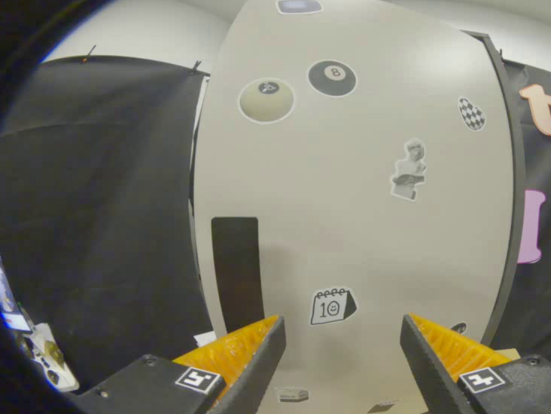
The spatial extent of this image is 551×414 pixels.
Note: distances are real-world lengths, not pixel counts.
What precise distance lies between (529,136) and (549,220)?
1.222ft

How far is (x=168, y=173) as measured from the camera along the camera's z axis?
1.118 meters

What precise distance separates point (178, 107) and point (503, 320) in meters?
1.898

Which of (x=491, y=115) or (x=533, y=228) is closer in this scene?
(x=491, y=115)

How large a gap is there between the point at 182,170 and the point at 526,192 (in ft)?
4.833

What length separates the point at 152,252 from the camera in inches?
39.87

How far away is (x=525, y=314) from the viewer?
0.488 m

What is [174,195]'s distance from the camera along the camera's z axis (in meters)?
1.128

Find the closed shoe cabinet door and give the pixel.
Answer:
(354, 200)

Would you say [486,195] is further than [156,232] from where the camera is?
No

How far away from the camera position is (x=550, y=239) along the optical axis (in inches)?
17.91

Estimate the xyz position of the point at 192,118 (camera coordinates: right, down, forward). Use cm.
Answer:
(-48.1, -55.4, 122.6)

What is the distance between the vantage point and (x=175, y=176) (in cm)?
114.1

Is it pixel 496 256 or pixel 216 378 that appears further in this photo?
pixel 496 256

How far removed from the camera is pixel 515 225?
210 millimetres

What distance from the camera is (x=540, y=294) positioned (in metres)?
0.459

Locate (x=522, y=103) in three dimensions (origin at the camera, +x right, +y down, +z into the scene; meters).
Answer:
(0.881, -0.520, 0.496)

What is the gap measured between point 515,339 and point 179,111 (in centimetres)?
204.4
